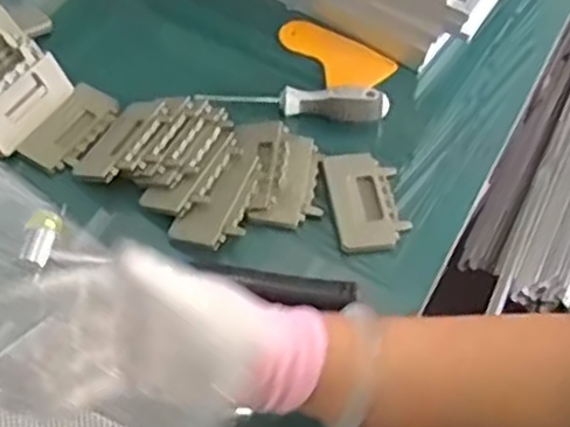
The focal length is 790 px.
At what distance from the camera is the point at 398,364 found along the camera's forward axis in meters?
0.442

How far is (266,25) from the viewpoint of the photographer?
769 millimetres

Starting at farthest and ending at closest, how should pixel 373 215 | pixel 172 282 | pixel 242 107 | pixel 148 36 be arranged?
pixel 148 36 → pixel 242 107 → pixel 373 215 → pixel 172 282

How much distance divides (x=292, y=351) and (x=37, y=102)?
1.071ft

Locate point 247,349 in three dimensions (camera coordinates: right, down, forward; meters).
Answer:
(-0.020, 0.072, 0.415)

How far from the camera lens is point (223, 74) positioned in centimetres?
87.4

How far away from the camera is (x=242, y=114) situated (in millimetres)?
683

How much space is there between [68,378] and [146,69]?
0.594 m

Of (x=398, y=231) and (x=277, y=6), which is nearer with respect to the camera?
(x=398, y=231)

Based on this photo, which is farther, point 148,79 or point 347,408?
point 148,79

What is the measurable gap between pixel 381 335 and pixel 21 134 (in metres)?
0.331

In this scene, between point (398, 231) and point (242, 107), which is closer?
point (398, 231)

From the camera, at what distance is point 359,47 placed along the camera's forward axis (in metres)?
0.703

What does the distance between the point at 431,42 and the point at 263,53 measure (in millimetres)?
200

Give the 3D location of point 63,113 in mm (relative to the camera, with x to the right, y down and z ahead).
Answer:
(-179, -81, 633)

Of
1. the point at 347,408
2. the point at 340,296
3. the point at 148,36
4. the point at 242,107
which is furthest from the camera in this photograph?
the point at 148,36

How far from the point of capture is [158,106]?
621mm

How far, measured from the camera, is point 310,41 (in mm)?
708

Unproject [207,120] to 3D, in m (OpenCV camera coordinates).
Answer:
(-0.061, -0.073, 0.617)

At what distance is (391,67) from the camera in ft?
2.307

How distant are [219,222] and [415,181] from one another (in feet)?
1.022

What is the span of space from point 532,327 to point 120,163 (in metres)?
0.311

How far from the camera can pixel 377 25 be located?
0.688 metres
